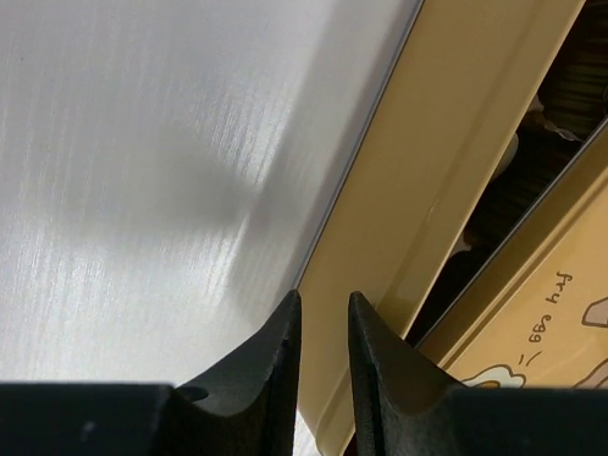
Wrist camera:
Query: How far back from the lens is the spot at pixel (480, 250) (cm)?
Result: 15.3
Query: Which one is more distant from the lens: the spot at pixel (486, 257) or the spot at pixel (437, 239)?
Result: spot at pixel (486, 257)
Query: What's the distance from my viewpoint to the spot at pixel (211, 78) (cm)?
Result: 13.9
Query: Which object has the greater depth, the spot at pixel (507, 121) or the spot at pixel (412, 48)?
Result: spot at pixel (412, 48)
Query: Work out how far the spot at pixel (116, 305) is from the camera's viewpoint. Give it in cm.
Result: 15.6
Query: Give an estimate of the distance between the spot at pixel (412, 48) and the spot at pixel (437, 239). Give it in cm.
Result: 6.5
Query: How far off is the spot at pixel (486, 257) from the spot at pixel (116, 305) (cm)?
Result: 12.0
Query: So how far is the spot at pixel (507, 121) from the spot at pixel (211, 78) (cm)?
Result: 8.1
